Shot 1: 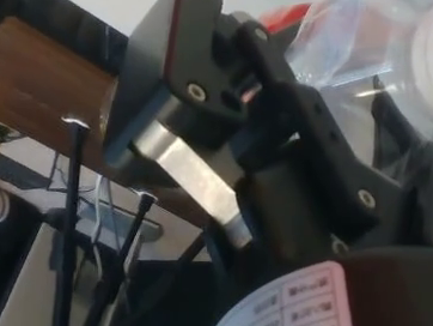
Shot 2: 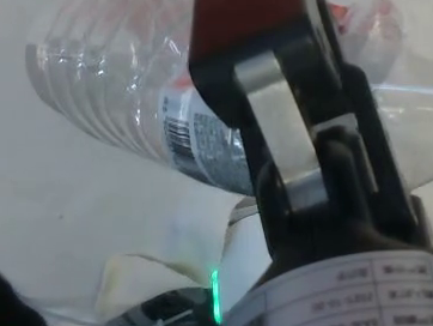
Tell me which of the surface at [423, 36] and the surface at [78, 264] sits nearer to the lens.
the surface at [423, 36]
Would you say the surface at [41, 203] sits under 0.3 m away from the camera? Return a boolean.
false
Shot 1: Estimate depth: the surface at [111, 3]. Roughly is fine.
0.6 m
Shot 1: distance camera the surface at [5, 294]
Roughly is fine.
1.3 m
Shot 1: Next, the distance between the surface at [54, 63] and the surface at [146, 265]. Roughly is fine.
1.0 m
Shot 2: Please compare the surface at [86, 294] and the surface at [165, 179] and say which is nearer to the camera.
the surface at [165, 179]
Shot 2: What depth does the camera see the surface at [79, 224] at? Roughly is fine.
0.8 m
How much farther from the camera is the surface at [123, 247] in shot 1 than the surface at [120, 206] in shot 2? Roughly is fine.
0.4 m
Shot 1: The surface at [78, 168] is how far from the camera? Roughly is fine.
1.1 m
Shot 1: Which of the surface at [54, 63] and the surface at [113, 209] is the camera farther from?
the surface at [113, 209]
